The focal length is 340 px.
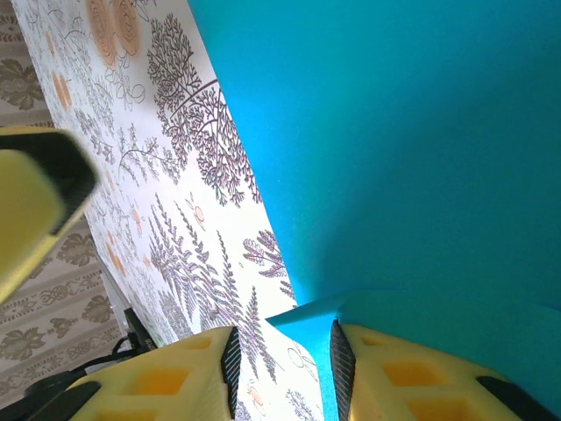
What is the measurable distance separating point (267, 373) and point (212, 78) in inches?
4.95

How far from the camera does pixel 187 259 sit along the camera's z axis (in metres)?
0.19

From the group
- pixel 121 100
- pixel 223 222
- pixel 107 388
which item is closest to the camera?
pixel 107 388

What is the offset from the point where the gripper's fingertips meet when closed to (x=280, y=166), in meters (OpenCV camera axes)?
(-0.002, -0.048, 0.001)

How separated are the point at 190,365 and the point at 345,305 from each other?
0.131 ft

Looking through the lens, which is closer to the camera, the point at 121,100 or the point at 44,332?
the point at 121,100

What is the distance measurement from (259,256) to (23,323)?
2.199 feet

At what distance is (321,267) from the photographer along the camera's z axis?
0.309ft

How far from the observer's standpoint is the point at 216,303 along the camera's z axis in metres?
0.18

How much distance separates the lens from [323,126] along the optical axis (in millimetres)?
77

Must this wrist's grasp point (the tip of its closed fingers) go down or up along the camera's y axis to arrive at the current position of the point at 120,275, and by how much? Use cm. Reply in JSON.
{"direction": "down", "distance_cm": 4.9}

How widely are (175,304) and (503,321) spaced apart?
231 millimetres

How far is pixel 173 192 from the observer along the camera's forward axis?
172 mm

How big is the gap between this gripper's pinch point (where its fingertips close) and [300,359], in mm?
37

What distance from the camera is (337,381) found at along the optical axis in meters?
0.09

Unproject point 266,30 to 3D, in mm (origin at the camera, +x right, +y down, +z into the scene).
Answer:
(-4, -43, 82)

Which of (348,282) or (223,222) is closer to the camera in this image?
(348,282)

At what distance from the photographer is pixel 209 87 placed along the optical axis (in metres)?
0.11

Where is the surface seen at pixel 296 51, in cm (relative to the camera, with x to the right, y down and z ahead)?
(0.3, -3.6, 7.7)

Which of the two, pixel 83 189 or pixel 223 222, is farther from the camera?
pixel 223 222

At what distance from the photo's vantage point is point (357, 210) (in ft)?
0.25

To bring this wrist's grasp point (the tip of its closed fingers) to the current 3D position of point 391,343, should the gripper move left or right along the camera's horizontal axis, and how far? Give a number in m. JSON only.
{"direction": "right", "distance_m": 0.023}

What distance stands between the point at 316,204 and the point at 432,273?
3.2cm

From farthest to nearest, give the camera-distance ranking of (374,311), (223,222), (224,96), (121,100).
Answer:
(121,100), (223,222), (224,96), (374,311)

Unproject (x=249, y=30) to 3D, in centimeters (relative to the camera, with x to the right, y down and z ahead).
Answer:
(-0.9, -4.6, 8.7)

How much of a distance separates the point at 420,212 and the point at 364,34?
3.5 centimetres

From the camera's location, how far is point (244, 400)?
0.20 m
